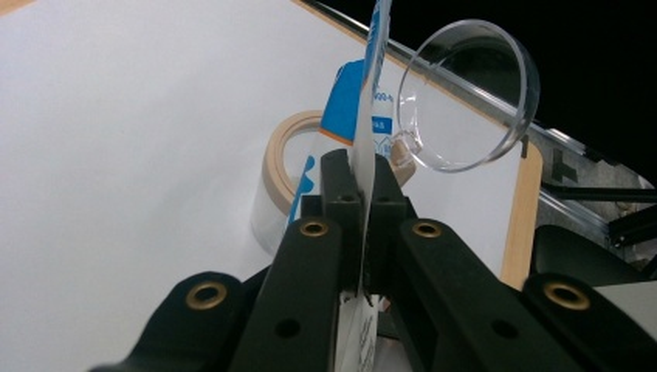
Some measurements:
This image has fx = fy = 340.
Tell me which of the handle located at (408, 144) and the spot at (256, 124) sits nearer to the lens.
Answer:
handle located at (408, 144)
Tell me which of the spot at (608, 157) and the spot at (73, 70) sits nearer to the lens.
Answer:
spot at (73, 70)
Tell me which of the spot at (434, 93) and the spot at (169, 248) sits nearer to the lens.
Answer:
spot at (434, 93)
The spot at (254, 180) is how far from the camera (centimetres)? Roughly is fine. Leave out the unit.
Answer:
29
Estimate how far from the lens the spot at (27, 98) is. [centimetres] Roughly is fine. Leave out the unit.
Answer:
27
